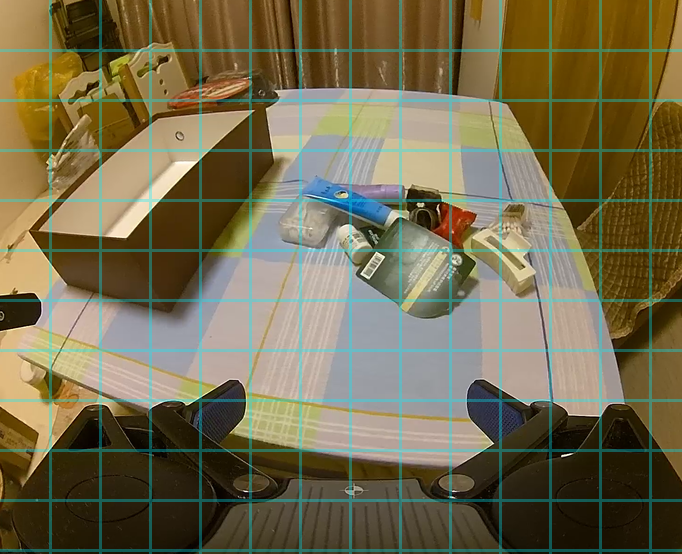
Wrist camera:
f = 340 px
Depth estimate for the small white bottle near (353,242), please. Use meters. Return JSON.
{"result_m": 0.401}
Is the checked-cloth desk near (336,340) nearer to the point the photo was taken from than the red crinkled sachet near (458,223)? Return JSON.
{"result": true}
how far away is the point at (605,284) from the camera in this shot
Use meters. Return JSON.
{"result_m": 0.752}
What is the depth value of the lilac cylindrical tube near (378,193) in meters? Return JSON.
{"result_m": 0.474}
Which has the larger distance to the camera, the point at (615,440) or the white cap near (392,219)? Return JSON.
{"result": "white cap near (392,219)"}
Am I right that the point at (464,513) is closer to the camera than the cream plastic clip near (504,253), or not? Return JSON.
{"result": true}
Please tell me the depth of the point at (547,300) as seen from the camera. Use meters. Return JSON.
{"result_m": 0.360}
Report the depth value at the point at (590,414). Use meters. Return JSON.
{"result_m": 0.262}
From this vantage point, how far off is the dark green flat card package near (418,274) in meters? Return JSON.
{"result_m": 0.373}
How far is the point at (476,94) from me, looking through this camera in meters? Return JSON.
{"result_m": 1.016}
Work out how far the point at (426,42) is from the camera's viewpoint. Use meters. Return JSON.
{"result_m": 1.347}
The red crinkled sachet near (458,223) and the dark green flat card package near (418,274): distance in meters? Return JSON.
{"result_m": 0.098}
